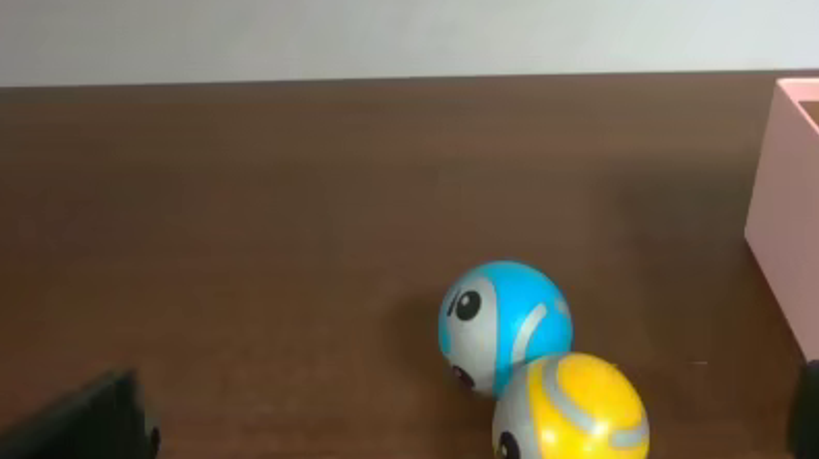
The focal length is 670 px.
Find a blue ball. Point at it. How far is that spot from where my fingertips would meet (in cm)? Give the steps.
Where the fingertips would meet: at (471, 400), depth ≈ 9.5 cm
Blue ball: at (505, 319), depth ≈ 27.6 cm
Forward = object depth - fingertip depth = 27.6 - 9.5 = 18.1 cm
Right of the fingertips ≈ 1.2 cm
Down from the fingertips ≈ 3.1 cm
Straight-line distance = sqrt(forward^2 + right^2 + down^2) = sqrt(18.1^2 + 1.2^2 + 3.1^2) = 18.4 cm
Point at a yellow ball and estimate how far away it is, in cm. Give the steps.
Pixel: (569, 416)
Edges: (493, 436), (648, 436)
Span in the image = 648 - 493 = 155 px
Physical span ≈ 5.5 cm
Distance = focal length * physical span / span in the image = 670 * 5.5 / 155 = 23.8 cm
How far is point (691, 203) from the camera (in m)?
0.44
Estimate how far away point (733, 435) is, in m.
0.28
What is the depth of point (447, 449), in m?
0.28
